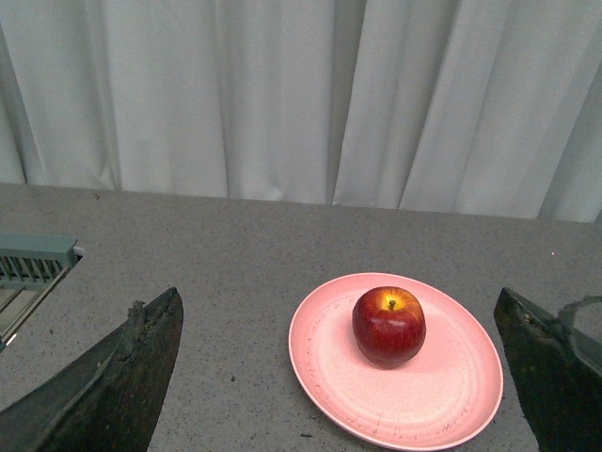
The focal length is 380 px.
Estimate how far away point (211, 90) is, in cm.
61.2
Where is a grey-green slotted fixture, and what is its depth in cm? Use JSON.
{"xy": [34, 264], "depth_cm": 57.7}
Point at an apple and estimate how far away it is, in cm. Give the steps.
Position in the image: (388, 326)
Endpoints: (381, 286), (397, 365)
Apparent size = sqrt((397 - 381)^2 + (365 - 286)^2) = 81 px
Actual size: about 8.3 cm
Distance from the camera = focal length * actual size / apparent size = 380 * 8.3 / 81 = 38.9 cm
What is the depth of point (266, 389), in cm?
38.5
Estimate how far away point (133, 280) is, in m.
0.518
